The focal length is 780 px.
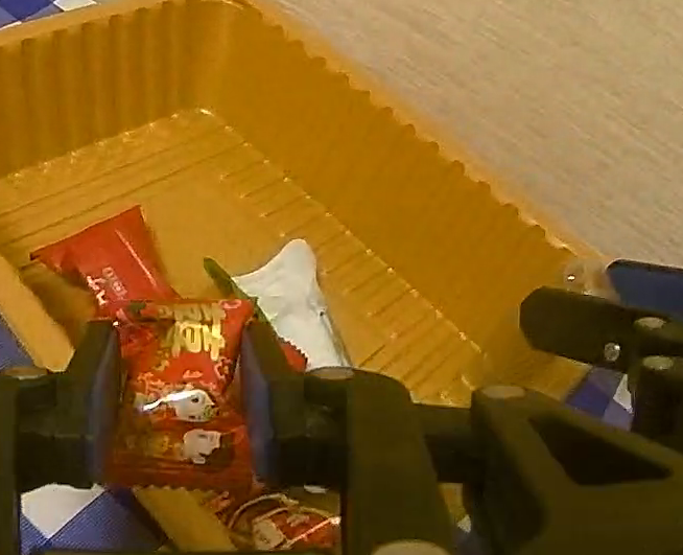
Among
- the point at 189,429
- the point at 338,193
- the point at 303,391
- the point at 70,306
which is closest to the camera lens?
the point at 303,391

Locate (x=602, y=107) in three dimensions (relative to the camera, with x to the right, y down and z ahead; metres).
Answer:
(0.124, -0.074, 0.345)

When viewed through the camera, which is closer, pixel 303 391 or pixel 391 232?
pixel 303 391

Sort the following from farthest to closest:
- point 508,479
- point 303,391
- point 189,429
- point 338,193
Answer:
point 338,193 > point 189,429 > point 303,391 > point 508,479

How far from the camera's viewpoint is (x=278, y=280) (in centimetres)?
32.5

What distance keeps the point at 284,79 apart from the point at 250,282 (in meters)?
0.116

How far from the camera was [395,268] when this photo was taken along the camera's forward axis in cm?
37.7

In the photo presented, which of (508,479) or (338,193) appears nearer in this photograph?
(508,479)

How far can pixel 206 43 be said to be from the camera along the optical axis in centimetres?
39.3

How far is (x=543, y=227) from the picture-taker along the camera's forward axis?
0.330 meters

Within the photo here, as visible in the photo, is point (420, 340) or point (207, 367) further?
point (420, 340)

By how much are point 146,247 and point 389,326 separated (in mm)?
116

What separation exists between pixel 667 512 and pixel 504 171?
1.083 ft

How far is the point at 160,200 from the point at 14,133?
0.251ft

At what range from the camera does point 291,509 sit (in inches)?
9.85

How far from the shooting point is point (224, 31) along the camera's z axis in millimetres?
392

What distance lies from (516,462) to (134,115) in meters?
0.338

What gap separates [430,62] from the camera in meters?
0.378

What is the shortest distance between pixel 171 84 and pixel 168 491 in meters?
0.249

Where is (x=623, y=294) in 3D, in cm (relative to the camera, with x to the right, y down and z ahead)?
(9.3, 0.8, 24.6)

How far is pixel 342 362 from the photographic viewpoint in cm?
30.4

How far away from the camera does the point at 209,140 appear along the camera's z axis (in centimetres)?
40.0

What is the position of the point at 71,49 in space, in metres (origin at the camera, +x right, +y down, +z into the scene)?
(-0.123, -0.104, 0.332)
